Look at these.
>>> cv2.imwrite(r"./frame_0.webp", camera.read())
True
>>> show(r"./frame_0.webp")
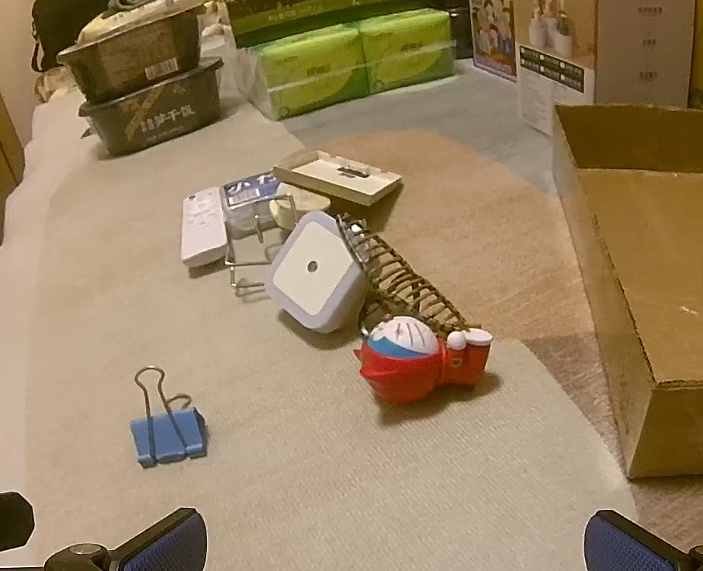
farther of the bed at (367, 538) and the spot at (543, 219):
The spot at (543, 219).
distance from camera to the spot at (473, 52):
0.788 m.
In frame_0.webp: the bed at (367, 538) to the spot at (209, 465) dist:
0.101 m.
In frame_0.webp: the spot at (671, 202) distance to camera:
0.434 m.
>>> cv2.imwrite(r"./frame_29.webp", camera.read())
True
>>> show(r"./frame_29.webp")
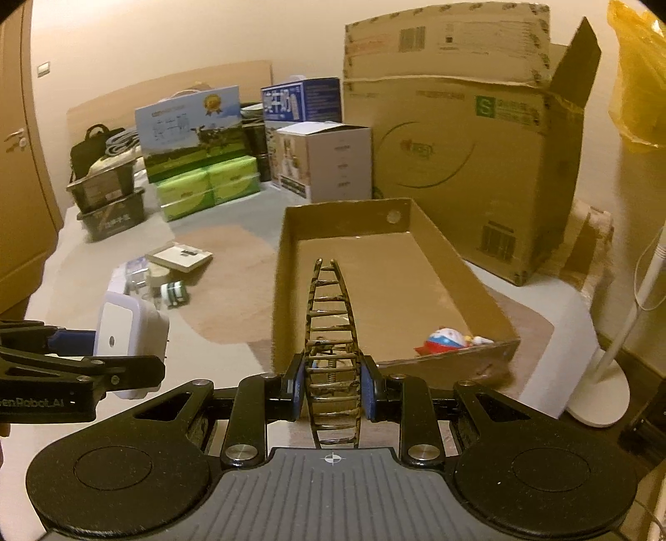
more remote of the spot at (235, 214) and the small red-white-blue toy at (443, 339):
The spot at (235, 214).
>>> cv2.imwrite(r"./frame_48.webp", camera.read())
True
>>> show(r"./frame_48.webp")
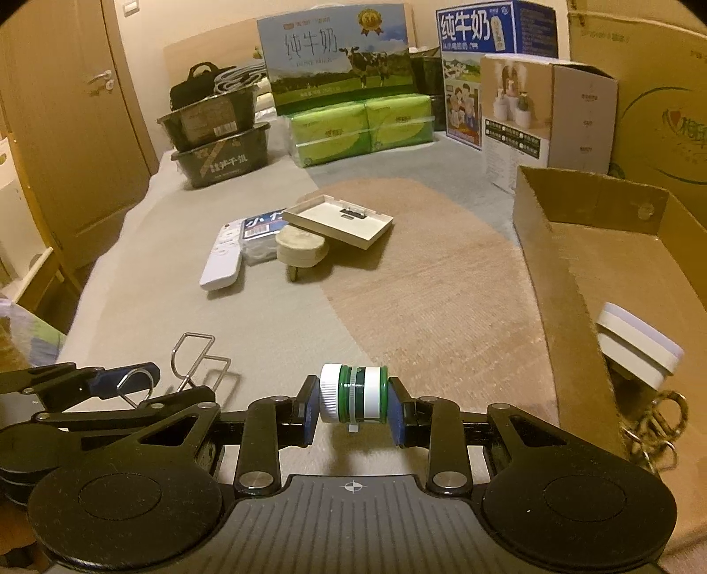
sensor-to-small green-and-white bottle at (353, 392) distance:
0.127 m.
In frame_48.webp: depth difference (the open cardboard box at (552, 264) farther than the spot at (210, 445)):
0.120 m.
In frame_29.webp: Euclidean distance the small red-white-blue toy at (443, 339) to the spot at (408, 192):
0.311 m.
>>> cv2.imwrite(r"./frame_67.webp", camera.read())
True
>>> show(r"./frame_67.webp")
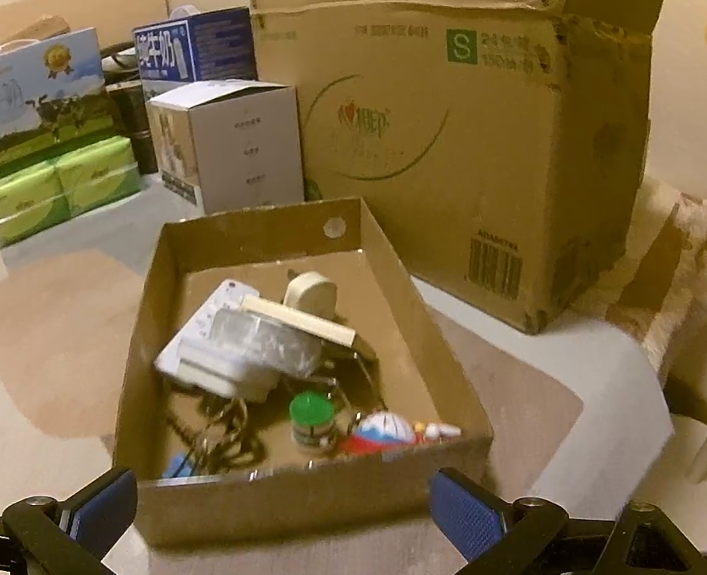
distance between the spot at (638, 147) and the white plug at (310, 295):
0.405 m.
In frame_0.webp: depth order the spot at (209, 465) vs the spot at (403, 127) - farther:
The spot at (403, 127).
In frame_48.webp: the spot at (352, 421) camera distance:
0.128 m.
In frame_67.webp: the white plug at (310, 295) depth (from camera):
0.416 m.
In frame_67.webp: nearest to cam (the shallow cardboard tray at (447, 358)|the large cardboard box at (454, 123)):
The shallow cardboard tray.
